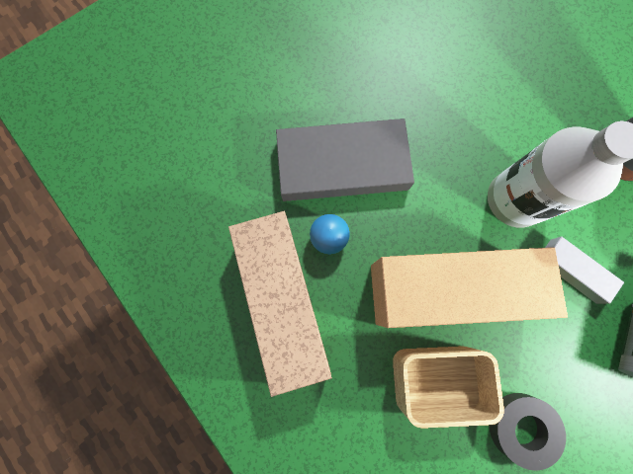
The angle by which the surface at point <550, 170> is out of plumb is 34°.
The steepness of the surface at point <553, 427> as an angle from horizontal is 1°.
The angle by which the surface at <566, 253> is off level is 0°.
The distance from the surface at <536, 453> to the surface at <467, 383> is 8.4 cm.
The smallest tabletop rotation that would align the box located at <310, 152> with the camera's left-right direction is 5°.
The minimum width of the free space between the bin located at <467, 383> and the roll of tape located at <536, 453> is 1.3 cm.
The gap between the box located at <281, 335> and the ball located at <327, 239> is 1.8 cm.
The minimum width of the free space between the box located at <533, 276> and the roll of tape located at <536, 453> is 7.8 cm.
